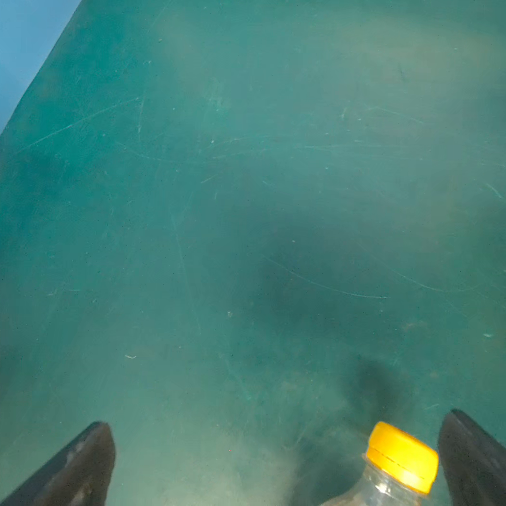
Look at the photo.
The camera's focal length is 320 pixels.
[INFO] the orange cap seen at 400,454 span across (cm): 2
